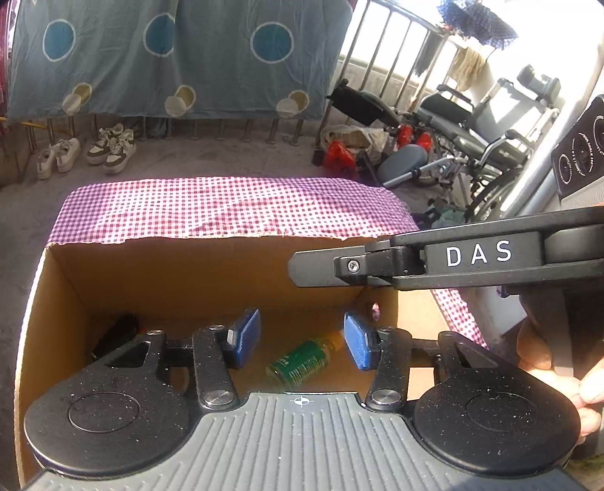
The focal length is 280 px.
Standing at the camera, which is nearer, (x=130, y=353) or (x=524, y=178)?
(x=130, y=353)

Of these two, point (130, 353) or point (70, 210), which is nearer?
point (130, 353)

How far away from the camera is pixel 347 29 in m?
1.09

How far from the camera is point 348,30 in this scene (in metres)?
1.13

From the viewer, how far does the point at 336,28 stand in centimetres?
107.6

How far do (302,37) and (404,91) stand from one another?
75.4 cm

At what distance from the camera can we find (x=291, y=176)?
4.414 ft

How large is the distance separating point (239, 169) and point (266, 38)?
25.83 inches

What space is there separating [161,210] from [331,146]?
41.91 inches

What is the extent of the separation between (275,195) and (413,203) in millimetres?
1197

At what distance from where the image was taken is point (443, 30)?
1.14 m

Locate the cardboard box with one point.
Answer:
[196, 272]

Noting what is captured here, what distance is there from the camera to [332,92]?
0.99 meters

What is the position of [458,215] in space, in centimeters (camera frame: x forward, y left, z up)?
(117.3, -71.7, 15.4)

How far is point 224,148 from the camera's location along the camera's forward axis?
135.3 centimetres

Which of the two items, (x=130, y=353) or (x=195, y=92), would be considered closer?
(x=130, y=353)

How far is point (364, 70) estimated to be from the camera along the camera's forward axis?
4.399ft

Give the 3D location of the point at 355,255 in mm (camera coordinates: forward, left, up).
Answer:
(124, -23, -3)

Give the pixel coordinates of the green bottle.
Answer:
(304, 362)
